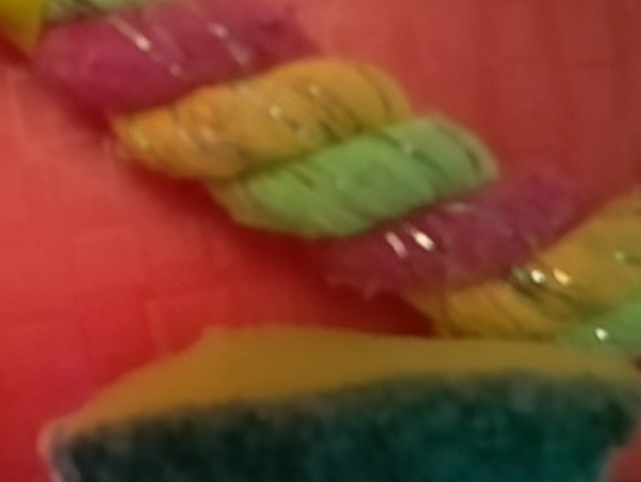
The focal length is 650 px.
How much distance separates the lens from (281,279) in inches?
2.77

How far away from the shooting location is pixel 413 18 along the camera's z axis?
0.236ft

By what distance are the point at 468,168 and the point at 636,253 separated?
0.058 feet

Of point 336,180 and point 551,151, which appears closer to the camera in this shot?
point 336,180

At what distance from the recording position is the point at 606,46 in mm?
76

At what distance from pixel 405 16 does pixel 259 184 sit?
0.092ft

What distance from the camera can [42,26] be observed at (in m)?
0.05

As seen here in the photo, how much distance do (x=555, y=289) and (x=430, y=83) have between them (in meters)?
0.03

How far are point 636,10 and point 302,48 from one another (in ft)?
0.14

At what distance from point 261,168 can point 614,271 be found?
3.3cm

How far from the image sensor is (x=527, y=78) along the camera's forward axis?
0.244ft

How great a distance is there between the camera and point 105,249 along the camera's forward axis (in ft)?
0.22

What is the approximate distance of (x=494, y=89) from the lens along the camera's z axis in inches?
2.90

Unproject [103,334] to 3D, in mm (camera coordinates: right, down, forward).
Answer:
(-23, 10, 67)

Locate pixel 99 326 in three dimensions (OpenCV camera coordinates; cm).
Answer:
(-2.3, 0.9, 6.7)

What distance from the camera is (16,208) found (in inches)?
2.58

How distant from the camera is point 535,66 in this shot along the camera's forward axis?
0.07 m

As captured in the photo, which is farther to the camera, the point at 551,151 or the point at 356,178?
the point at 551,151

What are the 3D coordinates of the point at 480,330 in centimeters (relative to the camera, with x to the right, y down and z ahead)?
(1.4, 0.8, 5.7)

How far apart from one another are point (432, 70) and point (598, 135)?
0.02m
